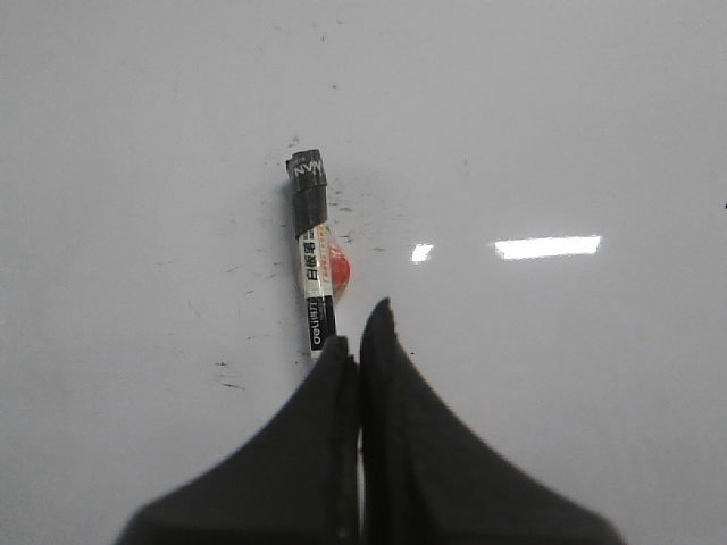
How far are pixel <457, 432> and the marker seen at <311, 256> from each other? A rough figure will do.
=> Around 221 millimetres
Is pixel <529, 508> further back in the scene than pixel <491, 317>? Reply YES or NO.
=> NO
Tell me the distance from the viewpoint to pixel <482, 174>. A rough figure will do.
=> Around 328 millimetres
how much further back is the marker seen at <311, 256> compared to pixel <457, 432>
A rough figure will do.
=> Around 216 millimetres
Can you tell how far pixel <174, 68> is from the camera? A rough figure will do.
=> Around 334 millimetres
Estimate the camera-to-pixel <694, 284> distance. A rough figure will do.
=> Around 323 millimetres
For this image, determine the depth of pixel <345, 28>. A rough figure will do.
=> Around 335 millimetres
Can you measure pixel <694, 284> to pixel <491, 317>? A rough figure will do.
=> Around 118 millimetres
